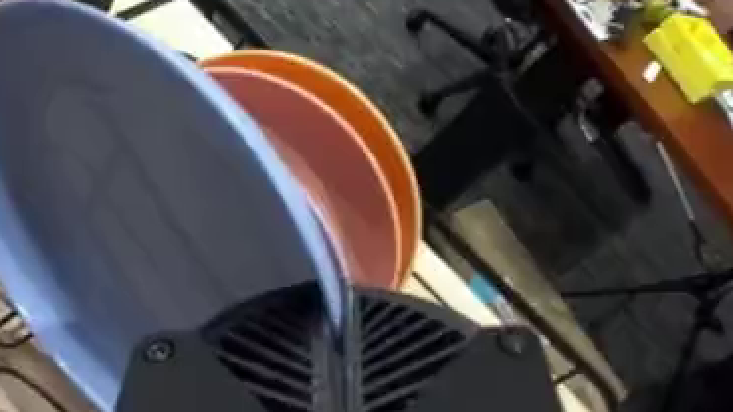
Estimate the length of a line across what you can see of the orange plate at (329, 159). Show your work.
Physical span ≈ 11.8 cm
Edges: (262, 73), (398, 271)
Span in pixels = √((398 − 262)² + (271 − 73)²) = 240 px
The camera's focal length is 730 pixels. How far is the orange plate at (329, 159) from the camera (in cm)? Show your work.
Distance from the camera = focal length × physical span ÷ span in pixels = 730 × 11.8 ÷ 240 = 35.9 cm
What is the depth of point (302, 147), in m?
0.370
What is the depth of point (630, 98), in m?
1.331
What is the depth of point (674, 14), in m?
1.431
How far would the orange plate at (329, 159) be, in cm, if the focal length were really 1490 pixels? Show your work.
Distance from the camera = focal length × physical span ÷ span in pixels = 1490 × 11.8 ÷ 240 = 73.3 cm
